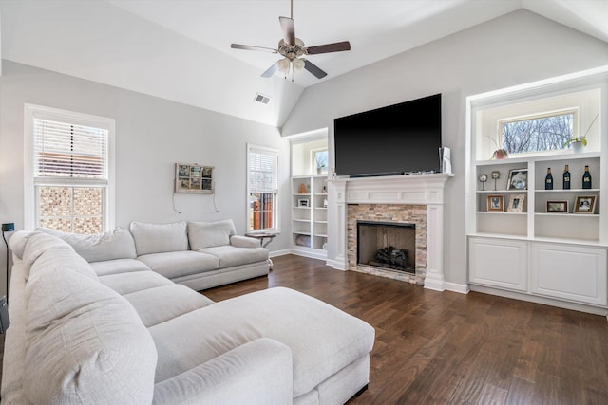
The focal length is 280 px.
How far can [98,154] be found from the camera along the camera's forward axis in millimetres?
3893

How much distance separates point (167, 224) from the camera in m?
4.40

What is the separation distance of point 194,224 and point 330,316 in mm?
3420

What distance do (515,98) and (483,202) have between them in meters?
1.43

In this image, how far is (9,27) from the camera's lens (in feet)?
9.82

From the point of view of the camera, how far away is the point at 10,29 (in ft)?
9.87

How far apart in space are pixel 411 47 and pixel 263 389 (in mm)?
4716

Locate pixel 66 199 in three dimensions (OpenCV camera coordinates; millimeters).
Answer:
(-3161, -38, 3715)

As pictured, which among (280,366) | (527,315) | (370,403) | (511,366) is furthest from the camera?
(527,315)

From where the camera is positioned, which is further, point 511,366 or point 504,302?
point 504,302

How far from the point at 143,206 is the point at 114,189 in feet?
1.52

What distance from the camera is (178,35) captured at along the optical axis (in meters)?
3.79

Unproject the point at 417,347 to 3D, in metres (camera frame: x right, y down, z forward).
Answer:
(0.97, 1.25, 2.39)

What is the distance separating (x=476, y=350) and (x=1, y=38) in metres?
5.69

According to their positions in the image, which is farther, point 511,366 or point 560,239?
point 560,239

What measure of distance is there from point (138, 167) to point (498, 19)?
5310 millimetres

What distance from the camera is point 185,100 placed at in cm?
466

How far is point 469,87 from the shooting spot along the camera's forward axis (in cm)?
371

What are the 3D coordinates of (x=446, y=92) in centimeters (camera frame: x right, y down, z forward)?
(199, -155, 391)

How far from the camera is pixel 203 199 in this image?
198 inches

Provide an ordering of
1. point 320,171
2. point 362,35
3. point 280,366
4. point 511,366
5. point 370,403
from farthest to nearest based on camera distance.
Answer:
point 320,171 > point 362,35 > point 511,366 > point 370,403 > point 280,366

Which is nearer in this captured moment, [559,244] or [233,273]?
[559,244]

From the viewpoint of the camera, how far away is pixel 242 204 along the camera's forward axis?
5.61m
